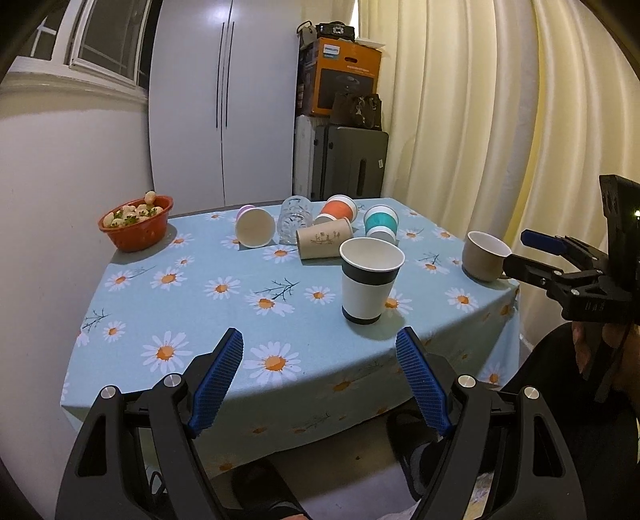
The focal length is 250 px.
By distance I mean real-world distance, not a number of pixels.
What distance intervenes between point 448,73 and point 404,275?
113.5 centimetres

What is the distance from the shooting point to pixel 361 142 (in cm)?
124.4

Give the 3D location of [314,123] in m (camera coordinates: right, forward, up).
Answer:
(-0.041, 1.369, 0.911)

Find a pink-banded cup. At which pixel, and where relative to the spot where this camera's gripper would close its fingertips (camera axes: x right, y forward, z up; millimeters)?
[254, 225], offset (-121, 301, 110)

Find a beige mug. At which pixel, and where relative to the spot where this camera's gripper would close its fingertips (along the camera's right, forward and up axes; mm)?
(484,256), offset (290, 239, 54)

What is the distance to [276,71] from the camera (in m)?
1.24

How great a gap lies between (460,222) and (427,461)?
1010 mm

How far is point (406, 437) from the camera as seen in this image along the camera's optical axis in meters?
0.48

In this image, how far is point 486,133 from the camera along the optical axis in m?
0.74

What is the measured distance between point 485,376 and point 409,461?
0.27 m

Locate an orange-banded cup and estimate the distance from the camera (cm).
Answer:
(337, 210), 48.5 cm

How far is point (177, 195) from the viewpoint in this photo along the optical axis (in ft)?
4.75

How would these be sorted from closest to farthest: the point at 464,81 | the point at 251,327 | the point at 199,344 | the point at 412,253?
the point at 199,344, the point at 251,327, the point at 412,253, the point at 464,81

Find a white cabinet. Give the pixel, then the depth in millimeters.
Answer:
(223,100), 1234 millimeters

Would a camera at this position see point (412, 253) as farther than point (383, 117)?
No

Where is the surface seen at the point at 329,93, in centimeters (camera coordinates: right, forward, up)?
(5.2, 122.6, 104.9)

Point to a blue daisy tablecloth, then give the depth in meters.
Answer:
(200, 304), 0.312 meters

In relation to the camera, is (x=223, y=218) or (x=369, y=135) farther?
(x=369, y=135)

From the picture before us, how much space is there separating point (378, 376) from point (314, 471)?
0.38 meters

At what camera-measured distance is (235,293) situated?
1.113ft

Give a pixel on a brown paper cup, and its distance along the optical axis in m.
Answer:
[324, 242], 0.398 m

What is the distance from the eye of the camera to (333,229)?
0.40m

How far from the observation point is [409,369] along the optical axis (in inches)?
3.85
